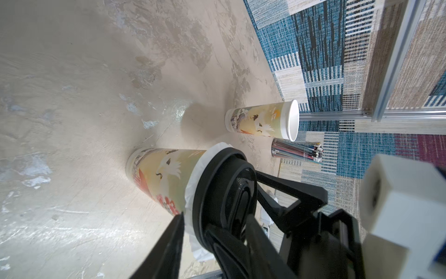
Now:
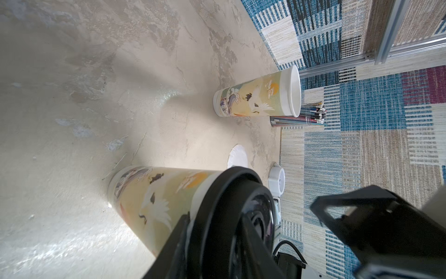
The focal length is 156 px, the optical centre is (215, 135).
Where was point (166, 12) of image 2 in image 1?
[205, 42]
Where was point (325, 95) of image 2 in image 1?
[324, 140]
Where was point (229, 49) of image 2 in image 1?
[245, 80]
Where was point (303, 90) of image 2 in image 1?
[305, 131]
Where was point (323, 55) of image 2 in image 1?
[326, 104]
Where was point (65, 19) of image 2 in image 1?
[142, 33]
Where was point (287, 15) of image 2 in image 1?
[297, 65]
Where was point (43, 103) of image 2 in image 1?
[115, 81]
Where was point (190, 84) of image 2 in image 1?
[210, 97]
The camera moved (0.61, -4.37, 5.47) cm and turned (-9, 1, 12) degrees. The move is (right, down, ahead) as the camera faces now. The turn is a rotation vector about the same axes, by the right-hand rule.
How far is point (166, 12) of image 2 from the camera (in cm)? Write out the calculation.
In image 1: (205, 42)
Lens distortion: small, but non-square pixels can throw off triangulation
Depth ≈ 24.7 cm
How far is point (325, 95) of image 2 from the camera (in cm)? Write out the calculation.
In image 1: (324, 140)
Lens distortion: small
Without the rotation = (324, 140) rotated by (9, -1, -12) degrees = (318, 93)
Shift in x = 318 - 325 = -7 px, too small to triangulate
Depth ≈ 74.7 cm
